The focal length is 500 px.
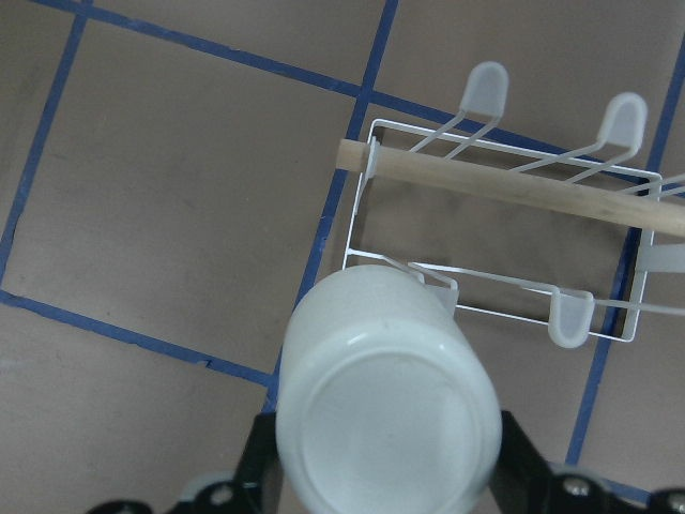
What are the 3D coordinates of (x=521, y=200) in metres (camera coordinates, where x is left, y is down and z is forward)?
(-0.077, -0.025, 0.218)

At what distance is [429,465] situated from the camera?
12.8cm

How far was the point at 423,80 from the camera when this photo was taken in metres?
0.394

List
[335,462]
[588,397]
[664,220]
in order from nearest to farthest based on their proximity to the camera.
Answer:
[335,462] → [664,220] → [588,397]

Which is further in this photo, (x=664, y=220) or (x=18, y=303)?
(x=18, y=303)

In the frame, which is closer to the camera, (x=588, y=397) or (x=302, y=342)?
(x=302, y=342)

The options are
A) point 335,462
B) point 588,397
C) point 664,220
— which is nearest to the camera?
point 335,462

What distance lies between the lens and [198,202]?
39.2 centimetres

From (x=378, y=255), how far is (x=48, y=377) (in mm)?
276

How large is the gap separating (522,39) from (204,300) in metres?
0.325

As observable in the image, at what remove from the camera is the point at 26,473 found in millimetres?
388

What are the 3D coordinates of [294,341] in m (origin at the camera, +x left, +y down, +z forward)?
(0.015, 0.025, 0.148)

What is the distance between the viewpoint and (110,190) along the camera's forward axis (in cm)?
39.3

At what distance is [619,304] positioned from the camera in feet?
1.261

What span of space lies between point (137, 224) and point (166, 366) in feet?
0.375

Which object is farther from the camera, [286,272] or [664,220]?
[286,272]

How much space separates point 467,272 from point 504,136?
111 millimetres

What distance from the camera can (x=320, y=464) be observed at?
0.129 meters

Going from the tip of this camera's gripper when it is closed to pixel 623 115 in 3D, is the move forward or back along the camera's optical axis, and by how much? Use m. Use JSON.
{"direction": "forward", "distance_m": 0.072}

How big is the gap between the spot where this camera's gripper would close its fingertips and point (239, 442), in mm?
261

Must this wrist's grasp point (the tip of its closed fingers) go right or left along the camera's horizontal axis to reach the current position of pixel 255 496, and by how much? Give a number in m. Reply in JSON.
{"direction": "left", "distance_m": 0.033}

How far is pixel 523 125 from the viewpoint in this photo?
391 mm

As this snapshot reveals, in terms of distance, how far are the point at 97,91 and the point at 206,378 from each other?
0.243m

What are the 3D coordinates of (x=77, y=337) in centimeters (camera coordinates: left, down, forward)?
(21.0, 6.3, 39.1)

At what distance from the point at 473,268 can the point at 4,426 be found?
1.276 feet

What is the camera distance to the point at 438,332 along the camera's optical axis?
0.128 meters

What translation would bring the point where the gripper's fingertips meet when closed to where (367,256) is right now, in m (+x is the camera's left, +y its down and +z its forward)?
(-0.006, -0.058, 0.224)
